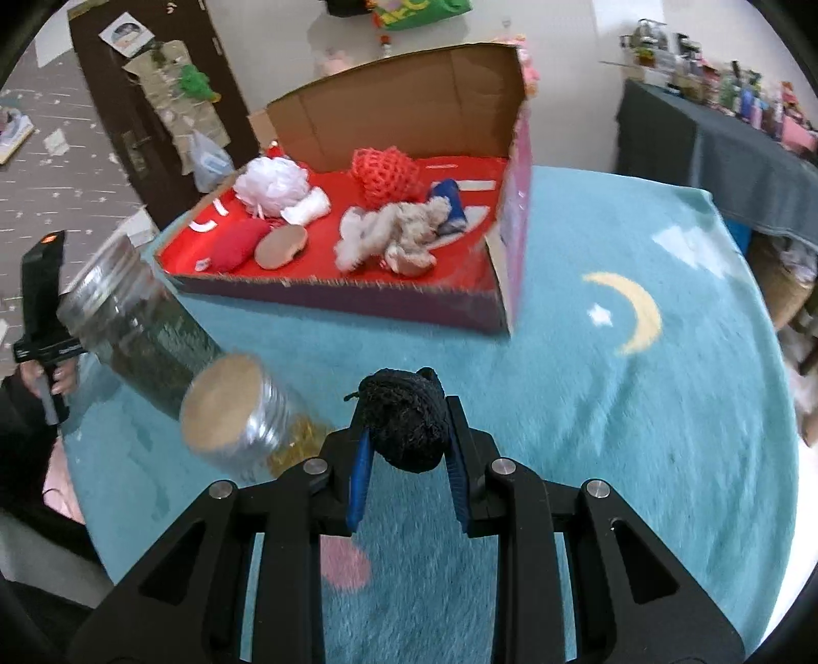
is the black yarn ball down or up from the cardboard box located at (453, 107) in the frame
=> down
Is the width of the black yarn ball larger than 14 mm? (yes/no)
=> yes
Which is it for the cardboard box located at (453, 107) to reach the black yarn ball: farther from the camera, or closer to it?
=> closer
